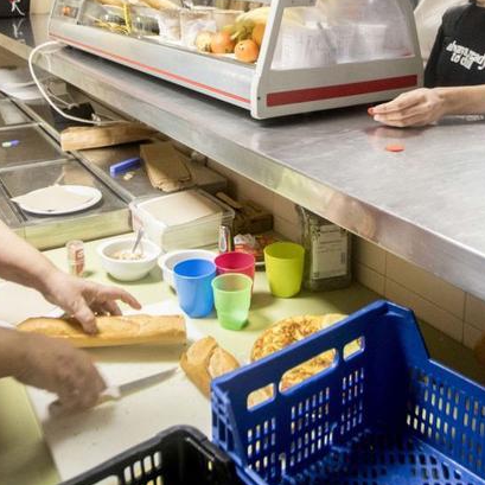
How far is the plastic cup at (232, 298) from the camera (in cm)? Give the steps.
Endpoints: (232, 272), (232, 330)
Real size ≈ 13.0 cm
Size in the image = 330 - 272 = 58 px
Focal length ≈ 710 px
Distance from the camera = focal length · real size / size in the image = 710 · 13.0 / 58 = 159.1 cm
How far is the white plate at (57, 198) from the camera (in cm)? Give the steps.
Endpoints: (13, 202), (102, 194)
Real size ≈ 26.6 cm
Size in the image = √((102 - 13)² + (202 - 194)²) = 89 px
Distance from the camera = focal length · real size / size in the image = 710 · 26.6 / 89 = 212.2 cm
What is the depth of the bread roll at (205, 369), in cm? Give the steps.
Endpoints: (189, 381), (226, 349)
Real size ≈ 9.6 cm
Size in the image = √((226 - 189)² + (381 - 349)²) = 49 px
Distance from the camera = focal length · real size / size in the image = 710 · 9.6 / 49 = 139.1 cm
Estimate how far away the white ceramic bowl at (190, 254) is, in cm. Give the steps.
Endpoints: (162, 281), (216, 251)
Real size ≈ 15.5 cm
Size in the image = √((216 - 162)² + (281 - 251)²) = 62 px
Distance from the camera = focal length · real size / size in the image = 710 · 15.5 / 62 = 177.5 cm
